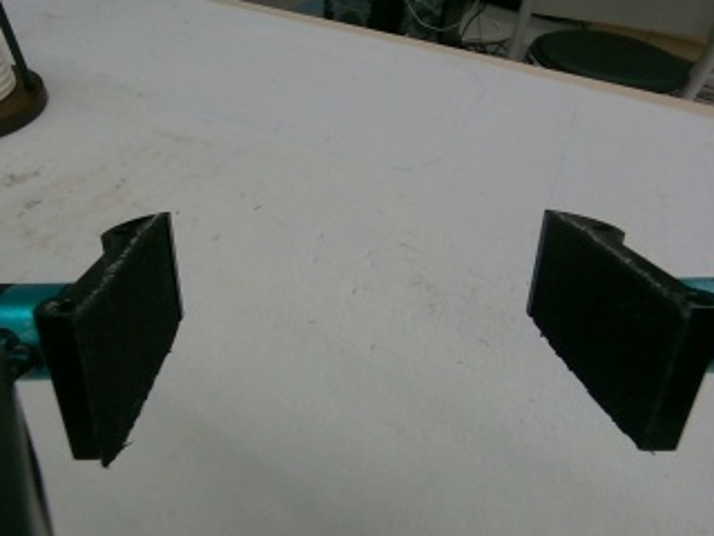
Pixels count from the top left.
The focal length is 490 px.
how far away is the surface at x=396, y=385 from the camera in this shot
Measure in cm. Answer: 20.0 cm.
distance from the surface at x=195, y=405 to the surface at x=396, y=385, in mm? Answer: 80 mm.
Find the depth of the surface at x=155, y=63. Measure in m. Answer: 0.399 m.
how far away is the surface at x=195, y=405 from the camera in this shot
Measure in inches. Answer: 7.2 in.
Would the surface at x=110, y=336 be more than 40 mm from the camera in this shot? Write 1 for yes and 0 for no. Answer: 1
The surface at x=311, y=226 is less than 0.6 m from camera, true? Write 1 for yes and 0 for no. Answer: 1
